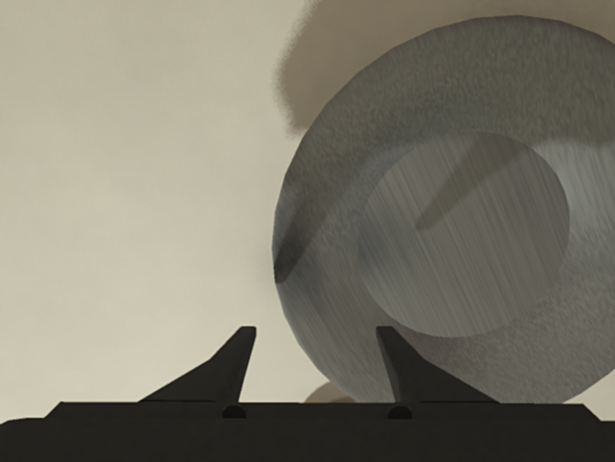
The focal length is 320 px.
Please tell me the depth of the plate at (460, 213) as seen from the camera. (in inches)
about 5.4 in
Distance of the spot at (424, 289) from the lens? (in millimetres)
about 144 mm
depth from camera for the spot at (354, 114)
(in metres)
about 0.115 m
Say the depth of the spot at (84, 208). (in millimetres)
about 138 mm
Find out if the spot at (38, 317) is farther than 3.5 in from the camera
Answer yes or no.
yes
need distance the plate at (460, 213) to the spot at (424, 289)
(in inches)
about 1.5 in
